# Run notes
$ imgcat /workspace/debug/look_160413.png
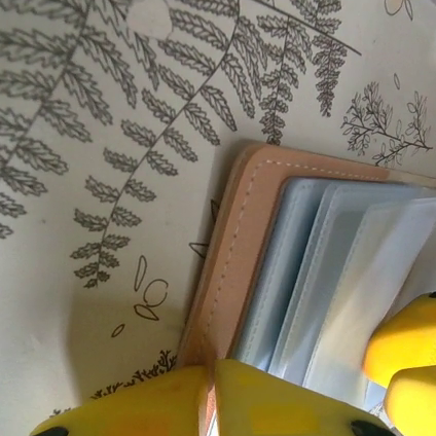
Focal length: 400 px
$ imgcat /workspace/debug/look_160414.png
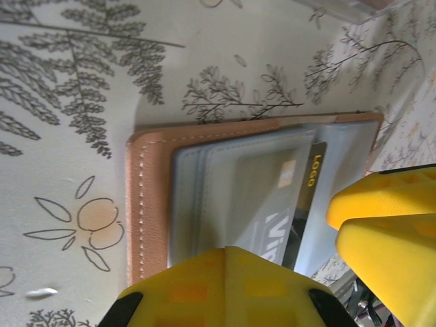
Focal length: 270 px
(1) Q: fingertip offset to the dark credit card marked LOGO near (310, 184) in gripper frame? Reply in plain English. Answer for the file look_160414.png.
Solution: The hand-frame displacement from the fingertips to the dark credit card marked LOGO near (310, 184) is 4.3 centimeters right, 0.5 centimeters up and 4.4 centimeters forward.
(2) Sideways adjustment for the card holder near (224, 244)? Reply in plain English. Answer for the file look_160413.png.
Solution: The TCP must translate sideways to align with the card holder near (224, 244), by 0.3 centimeters right.
